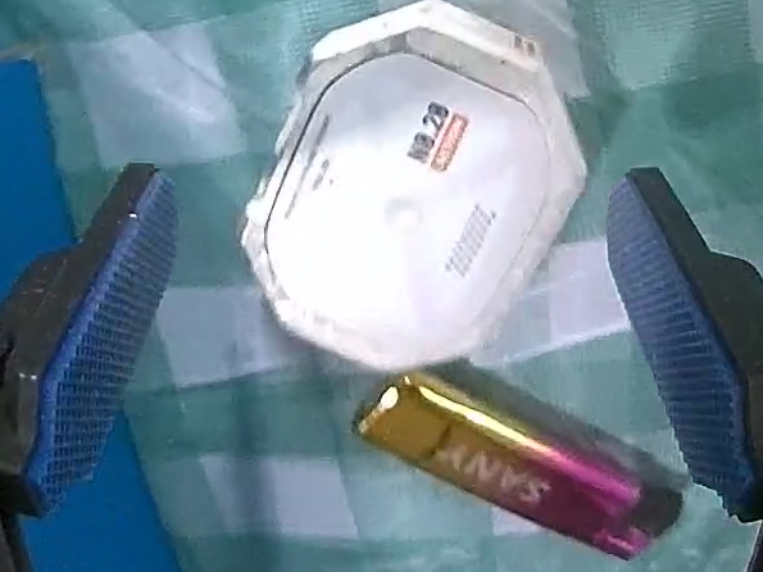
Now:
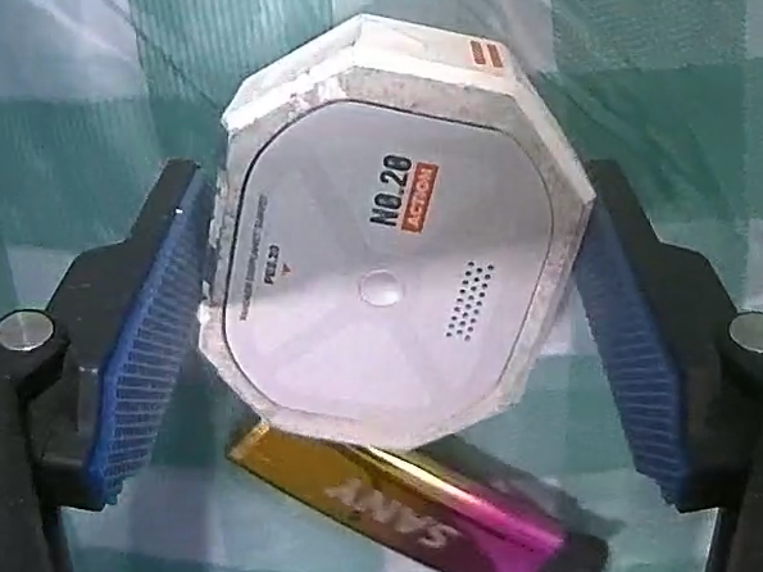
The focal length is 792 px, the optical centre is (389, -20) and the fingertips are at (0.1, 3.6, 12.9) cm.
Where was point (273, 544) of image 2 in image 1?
[396, 512]
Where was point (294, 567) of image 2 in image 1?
[414, 532]
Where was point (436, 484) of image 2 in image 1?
[525, 443]
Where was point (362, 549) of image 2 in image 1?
[473, 510]
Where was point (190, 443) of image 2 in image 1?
[312, 425]
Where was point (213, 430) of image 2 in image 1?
[337, 410]
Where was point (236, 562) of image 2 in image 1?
[364, 532]
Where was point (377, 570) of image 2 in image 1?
[487, 529]
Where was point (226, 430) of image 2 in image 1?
[351, 408]
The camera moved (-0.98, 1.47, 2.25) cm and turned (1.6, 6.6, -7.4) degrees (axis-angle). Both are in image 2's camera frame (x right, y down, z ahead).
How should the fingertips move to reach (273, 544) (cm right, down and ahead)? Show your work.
In image 1: (396, 512)
Lens distortion: too large to triangulate
Depth by eye ≈ 13.7 cm
Right of the camera ≈ -2.5 cm
Down from the camera ≈ 12.1 cm
Offset = (right, down, depth) - fingertips = (-2.5, 12.1, 13.7) - (0.1, 3.6, 12.9) = (-2.6, 8.5, 0.8) cm
Is that point where the fingertips would close? no
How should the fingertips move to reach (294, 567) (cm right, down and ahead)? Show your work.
In image 1: (414, 532)
Lens distortion: too large to triangulate
Depth by eye ≈ 13.7 cm
Right of the camera ≈ -2.1 cm
Down from the camera ≈ 12.8 cm
Offset = (right, down, depth) - fingertips = (-2.1, 12.8, 13.7) - (0.1, 3.6, 12.9) = (-2.2, 9.2, 0.8) cm
Is that point where the fingertips would close? no
